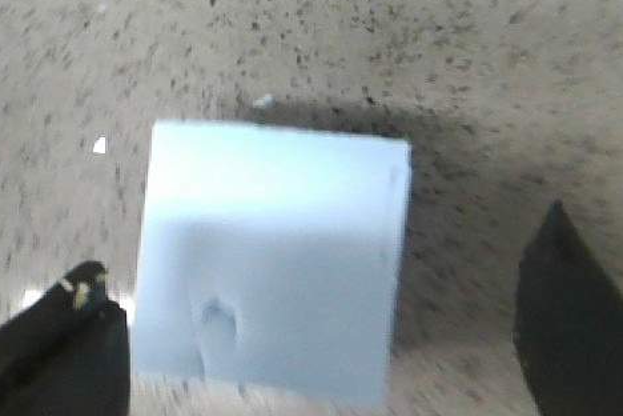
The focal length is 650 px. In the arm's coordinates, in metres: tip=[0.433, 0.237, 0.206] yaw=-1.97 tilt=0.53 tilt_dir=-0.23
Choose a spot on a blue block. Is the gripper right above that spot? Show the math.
Blue block: pixel (273, 226)
Going straight down, the gripper lands at: (332, 290)
Gap right in the picture ≈ -0.013 m
Gap up in the picture ≈ 0.014 m
Picture right, in the arm's axes = (cos(yaw), sin(yaw)) = (cos(-1.97), sin(-1.97)) = (-0.389, -0.921)
Picture up, in the arm's axes = (-sin(yaw), cos(yaw)) = (0.921, -0.389)
Move = gap right · picture right + gap up · picture up = -0.013 · (-0.389, -0.921) + 0.014 · (0.921, -0.389) = (0.018, 0.007) m
New position = tip + move = (0.433, 0.237) + (0.018, 0.007) = (0.451, 0.244) m
Length of the move = √(0.018² + 0.007²) = 0.019 m
Lined up (within 0.02 m)? 0.019 < 0.02, so yes
